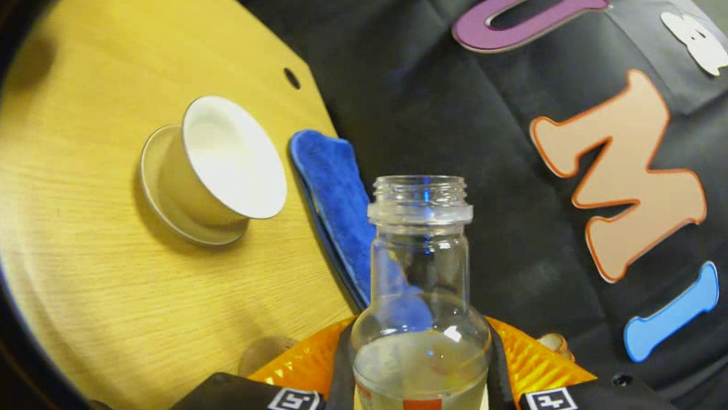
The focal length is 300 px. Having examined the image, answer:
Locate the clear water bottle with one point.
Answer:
[419,322]

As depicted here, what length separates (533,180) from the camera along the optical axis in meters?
0.462

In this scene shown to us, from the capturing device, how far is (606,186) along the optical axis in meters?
0.399

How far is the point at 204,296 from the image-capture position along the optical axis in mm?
196

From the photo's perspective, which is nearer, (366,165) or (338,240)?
(338,240)

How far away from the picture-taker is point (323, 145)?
48.6 cm

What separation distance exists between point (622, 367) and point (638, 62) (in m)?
0.814

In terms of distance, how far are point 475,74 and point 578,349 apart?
70.0cm

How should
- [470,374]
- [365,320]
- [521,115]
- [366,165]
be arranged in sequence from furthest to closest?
[366,165] > [521,115] > [365,320] > [470,374]

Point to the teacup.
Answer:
(220, 167)

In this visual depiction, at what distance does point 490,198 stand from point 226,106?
45.9 centimetres

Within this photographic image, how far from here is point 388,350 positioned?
0.331 ft

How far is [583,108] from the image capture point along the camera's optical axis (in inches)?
16.18

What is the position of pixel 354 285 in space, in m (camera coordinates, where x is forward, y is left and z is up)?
(0.360, 0.015, -0.117)

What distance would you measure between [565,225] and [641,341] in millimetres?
398

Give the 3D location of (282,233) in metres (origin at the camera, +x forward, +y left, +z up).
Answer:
(0.339, 0.099, -0.038)

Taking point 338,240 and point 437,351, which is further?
point 338,240

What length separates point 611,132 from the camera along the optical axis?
1.274 feet

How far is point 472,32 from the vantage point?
472 millimetres
